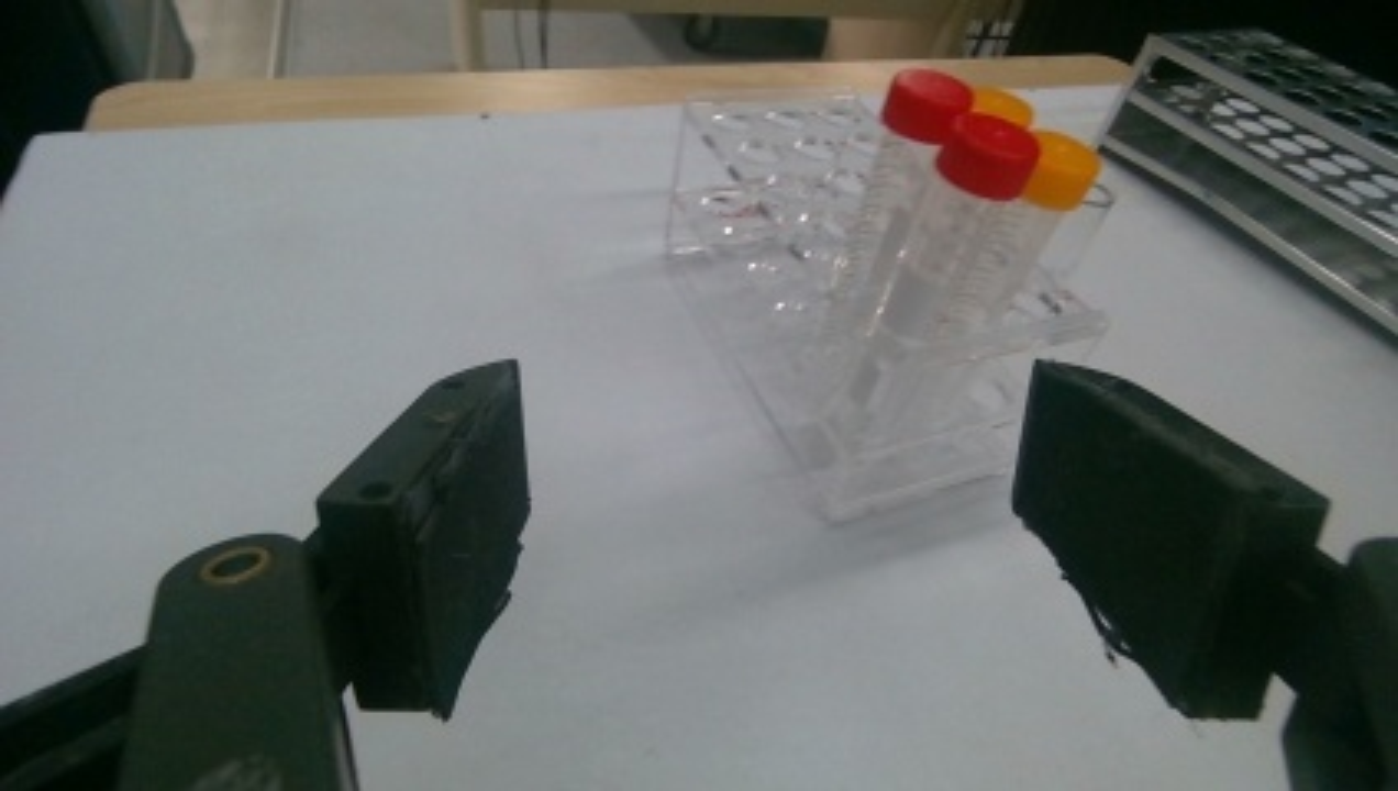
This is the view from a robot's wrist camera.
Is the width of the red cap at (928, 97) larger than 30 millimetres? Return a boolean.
false

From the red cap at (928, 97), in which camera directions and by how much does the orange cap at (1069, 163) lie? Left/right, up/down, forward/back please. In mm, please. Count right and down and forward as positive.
[33, 16, -2]

